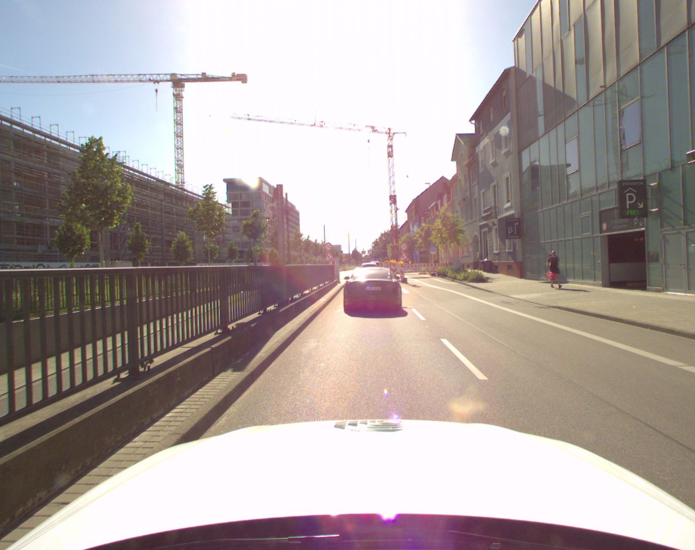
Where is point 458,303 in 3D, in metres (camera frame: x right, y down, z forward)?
(4.35, 1.09, 15.98)

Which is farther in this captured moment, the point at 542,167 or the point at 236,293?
the point at 542,167

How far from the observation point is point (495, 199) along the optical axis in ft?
118

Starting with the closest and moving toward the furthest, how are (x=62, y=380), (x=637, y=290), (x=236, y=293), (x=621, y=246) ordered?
(x=62, y=380)
(x=236, y=293)
(x=637, y=290)
(x=621, y=246)

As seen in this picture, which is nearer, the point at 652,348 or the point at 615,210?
the point at 652,348

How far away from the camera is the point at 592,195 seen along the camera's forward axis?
20.1 metres

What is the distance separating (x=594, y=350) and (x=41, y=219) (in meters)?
66.5

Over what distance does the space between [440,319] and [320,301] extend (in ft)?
18.2

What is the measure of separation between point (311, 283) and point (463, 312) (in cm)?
589

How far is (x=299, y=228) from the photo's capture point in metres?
53.9

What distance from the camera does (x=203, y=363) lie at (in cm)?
491

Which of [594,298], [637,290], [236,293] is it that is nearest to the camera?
[236,293]

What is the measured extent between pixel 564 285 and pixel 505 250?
1215 centimetres

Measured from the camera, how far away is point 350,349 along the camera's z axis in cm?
753

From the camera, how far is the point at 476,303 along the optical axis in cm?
1596

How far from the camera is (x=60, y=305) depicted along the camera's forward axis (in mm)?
2925

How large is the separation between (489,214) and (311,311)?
2634 centimetres

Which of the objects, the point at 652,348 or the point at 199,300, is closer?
the point at 199,300

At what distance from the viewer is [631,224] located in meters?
17.2

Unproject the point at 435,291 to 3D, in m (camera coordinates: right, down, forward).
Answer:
(4.79, 0.88, 22.35)

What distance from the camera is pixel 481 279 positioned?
2830cm

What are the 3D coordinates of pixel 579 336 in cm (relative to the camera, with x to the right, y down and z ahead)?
(484, 127, 848)

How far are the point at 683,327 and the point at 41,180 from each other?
2752 inches
